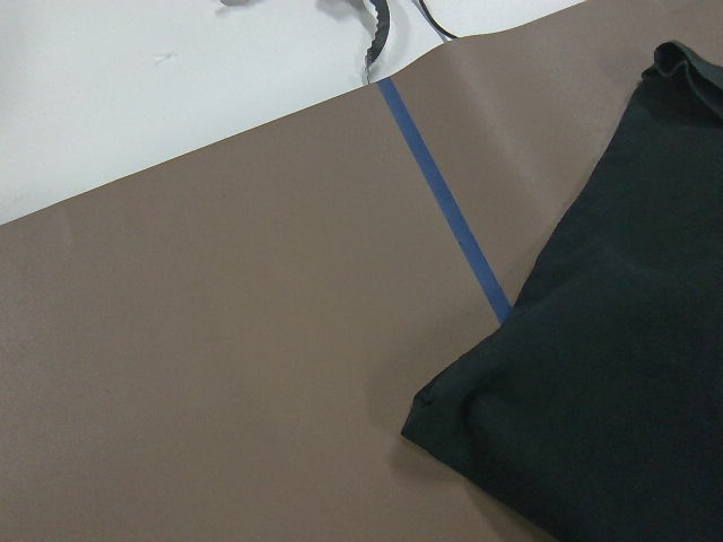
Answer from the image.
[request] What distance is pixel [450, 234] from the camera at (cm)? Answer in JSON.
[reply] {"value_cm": 32.0}
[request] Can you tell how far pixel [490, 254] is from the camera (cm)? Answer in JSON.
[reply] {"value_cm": 31.4}
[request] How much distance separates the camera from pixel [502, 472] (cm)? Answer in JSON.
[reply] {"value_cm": 27.0}
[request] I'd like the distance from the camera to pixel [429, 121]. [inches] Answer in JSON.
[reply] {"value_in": 13.7}
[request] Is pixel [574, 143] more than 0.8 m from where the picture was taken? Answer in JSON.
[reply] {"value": false}
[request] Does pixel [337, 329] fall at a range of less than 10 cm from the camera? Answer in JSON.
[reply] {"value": false}
